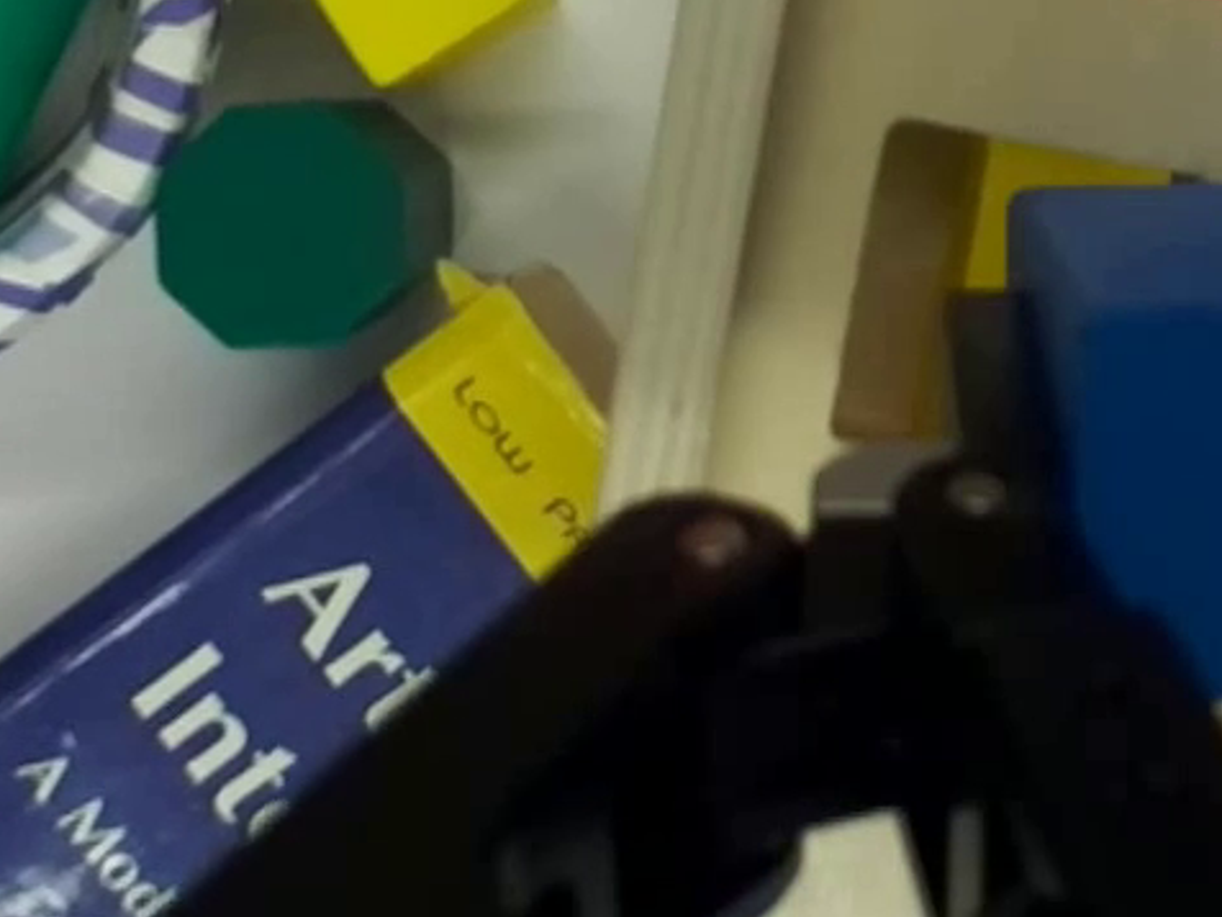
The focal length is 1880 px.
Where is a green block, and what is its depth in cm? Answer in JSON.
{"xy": [309, 188], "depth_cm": 27.7}
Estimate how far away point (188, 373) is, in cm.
32.2
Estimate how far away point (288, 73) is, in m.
0.31
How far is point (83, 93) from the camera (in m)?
0.31
